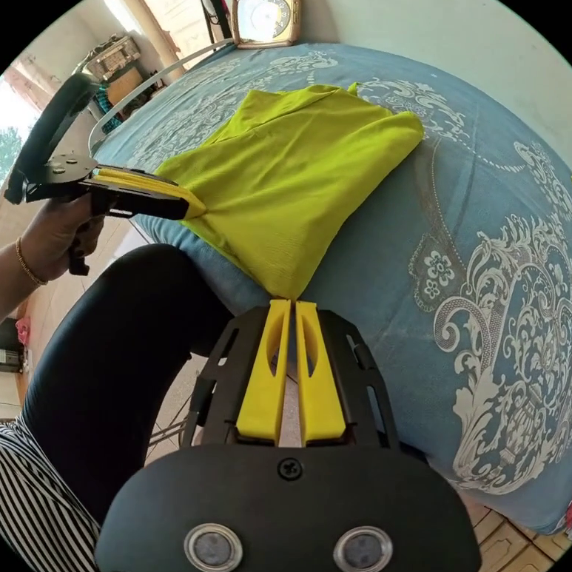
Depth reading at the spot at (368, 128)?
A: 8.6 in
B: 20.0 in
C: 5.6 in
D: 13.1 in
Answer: D: 13.1 in
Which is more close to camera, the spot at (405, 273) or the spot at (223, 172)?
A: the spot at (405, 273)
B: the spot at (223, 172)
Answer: A: the spot at (405, 273)
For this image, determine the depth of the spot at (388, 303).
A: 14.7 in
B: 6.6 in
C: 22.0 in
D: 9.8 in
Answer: D: 9.8 in
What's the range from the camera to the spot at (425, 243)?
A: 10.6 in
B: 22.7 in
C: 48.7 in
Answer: A: 10.6 in
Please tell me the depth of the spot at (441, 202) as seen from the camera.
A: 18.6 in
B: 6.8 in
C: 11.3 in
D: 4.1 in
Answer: C: 11.3 in
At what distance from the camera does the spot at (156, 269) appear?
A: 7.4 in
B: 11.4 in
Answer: B: 11.4 in
